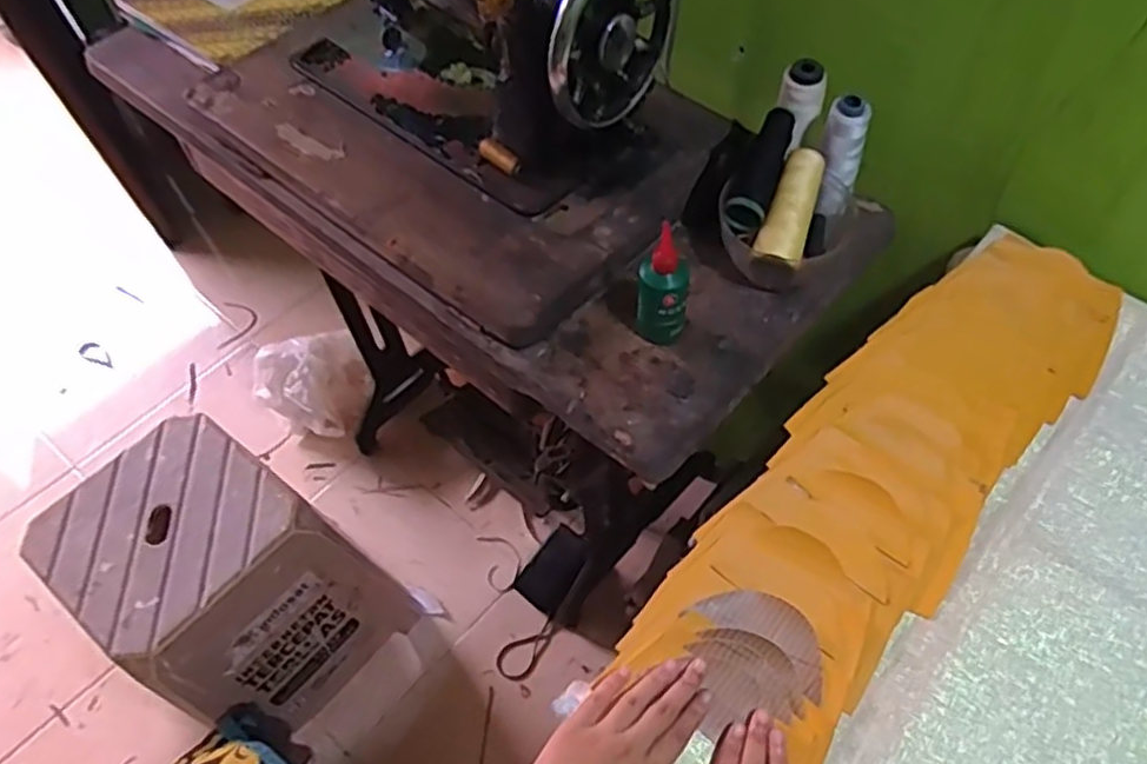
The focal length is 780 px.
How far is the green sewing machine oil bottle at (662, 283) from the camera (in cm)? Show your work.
Edges: (666, 221), (659, 345)
Physical size ≈ 10.4 cm
Apparent size = √((666 − 659)² + (345 − 221)²) = 124 px
Distance = focal length × physical size / apparent size = 780 × 10.4 / 124 = 65.4 cm
